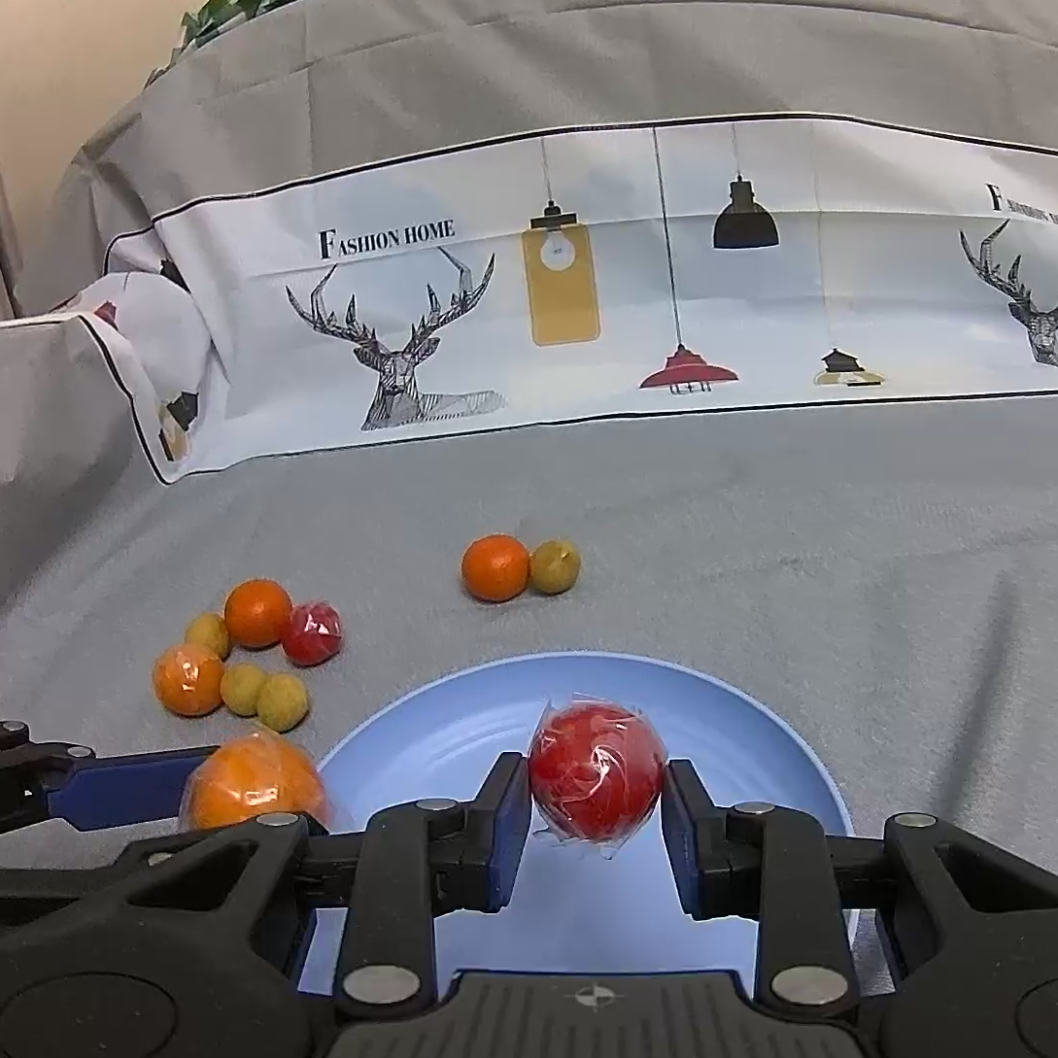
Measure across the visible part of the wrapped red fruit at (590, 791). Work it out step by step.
True size ~ 2.9 cm
Opposite edges: (582, 841), (607, 701)
Apparent size = sqrt((607 - 582)**2 + (841 - 701)**2) = 142 px
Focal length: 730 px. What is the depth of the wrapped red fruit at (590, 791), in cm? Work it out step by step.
Depth = focal length * true size / apparent size = 730 * 2.9 / 142 = 14.9 cm
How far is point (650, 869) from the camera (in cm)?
23.8
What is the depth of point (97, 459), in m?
0.458
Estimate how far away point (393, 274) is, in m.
0.602
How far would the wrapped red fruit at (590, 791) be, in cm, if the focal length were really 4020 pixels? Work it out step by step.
Depth = focal length * true size / apparent size = 4020 * 2.9 / 142 = 82.1 cm
